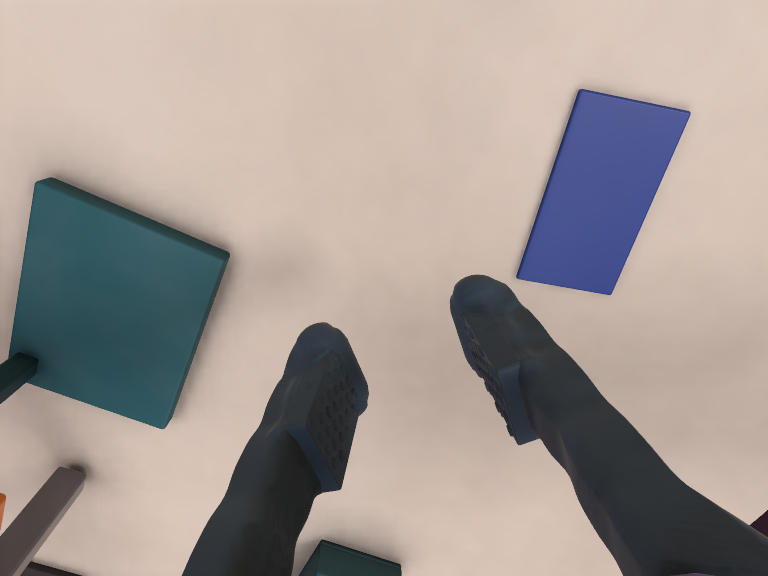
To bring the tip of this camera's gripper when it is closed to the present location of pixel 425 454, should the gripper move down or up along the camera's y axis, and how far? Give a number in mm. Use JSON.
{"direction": "down", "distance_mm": 89}

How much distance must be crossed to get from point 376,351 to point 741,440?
235 millimetres

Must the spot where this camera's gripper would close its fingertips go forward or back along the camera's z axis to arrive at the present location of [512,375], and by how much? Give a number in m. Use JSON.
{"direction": "back", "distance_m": 0.041}

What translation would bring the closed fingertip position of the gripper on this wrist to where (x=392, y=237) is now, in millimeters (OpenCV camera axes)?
(-2, -42, 95)

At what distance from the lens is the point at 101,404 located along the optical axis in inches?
10.28

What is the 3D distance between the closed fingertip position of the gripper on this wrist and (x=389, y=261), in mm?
105

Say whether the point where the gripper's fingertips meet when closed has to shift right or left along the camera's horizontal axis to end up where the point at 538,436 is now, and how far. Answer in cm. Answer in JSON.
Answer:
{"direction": "right", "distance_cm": 2.7}

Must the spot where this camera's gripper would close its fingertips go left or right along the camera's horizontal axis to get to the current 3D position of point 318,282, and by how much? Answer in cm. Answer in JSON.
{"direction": "left", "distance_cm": 4.1}

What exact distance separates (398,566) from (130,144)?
0.321 metres

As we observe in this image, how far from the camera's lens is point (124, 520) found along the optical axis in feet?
1.047

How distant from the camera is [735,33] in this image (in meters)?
0.191

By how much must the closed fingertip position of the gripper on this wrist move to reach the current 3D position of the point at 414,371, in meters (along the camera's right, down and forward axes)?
(0.011, 0.032, 0.129)

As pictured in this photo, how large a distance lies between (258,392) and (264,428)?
174 millimetres

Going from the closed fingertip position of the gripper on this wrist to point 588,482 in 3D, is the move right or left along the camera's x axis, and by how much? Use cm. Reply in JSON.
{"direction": "right", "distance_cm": 2.4}

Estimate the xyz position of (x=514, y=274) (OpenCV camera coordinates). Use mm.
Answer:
(68, -7, 238)

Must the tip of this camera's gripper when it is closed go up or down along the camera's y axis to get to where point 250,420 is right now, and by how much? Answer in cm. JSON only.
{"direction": "down", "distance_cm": 6.5}

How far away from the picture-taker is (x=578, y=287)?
237 millimetres

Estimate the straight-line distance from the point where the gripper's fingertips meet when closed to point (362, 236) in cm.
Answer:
10.6

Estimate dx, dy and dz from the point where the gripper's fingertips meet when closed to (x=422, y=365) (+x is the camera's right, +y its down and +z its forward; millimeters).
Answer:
(15, 28, 128)

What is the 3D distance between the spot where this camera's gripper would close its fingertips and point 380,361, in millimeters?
130
